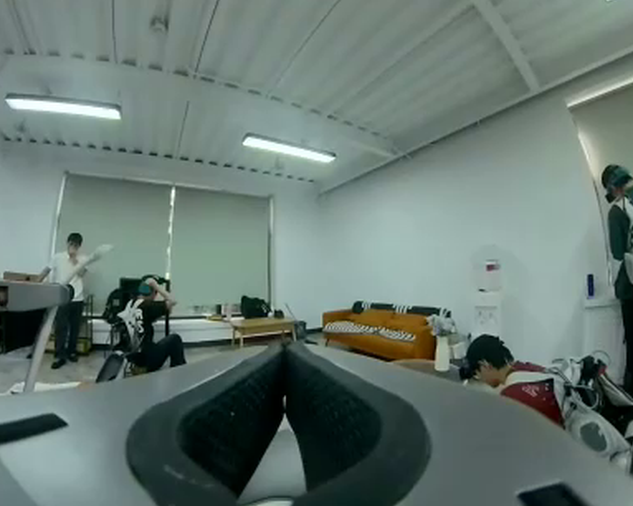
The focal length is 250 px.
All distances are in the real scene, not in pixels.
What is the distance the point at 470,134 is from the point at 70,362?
5647 millimetres

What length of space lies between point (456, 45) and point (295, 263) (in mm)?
4058

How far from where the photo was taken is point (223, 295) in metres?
4.152

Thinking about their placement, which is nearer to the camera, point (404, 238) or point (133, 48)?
point (133, 48)

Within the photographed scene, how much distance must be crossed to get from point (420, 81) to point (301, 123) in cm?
133.6

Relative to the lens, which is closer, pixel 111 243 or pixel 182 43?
pixel 182 43

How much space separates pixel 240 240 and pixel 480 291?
144.12 inches

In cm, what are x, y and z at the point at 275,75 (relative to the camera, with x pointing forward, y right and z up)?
(190.7, -34.8, 162.1)

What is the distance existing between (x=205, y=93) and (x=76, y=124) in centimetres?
199.3

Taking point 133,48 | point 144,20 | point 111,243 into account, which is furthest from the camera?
point 111,243

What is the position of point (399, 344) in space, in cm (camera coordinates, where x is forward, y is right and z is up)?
(271.4, 92.3, -102.6)

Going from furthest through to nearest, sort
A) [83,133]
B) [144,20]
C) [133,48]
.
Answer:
[83,133] > [133,48] > [144,20]

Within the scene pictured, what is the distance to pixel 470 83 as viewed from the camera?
203.4 centimetres

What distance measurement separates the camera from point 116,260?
10.381 ft

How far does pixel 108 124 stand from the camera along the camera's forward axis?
86.88 inches

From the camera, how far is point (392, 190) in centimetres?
363.2

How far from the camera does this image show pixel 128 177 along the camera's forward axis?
3155mm

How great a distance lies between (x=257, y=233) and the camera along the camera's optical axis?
4.498m

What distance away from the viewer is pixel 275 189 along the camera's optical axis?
4.580 meters

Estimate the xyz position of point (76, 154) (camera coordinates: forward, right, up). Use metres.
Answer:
(2.592, -3.651, 1.416)

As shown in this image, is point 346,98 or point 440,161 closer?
point 346,98

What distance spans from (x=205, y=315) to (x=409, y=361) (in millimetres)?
3320

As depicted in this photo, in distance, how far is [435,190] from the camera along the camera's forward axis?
3068 millimetres
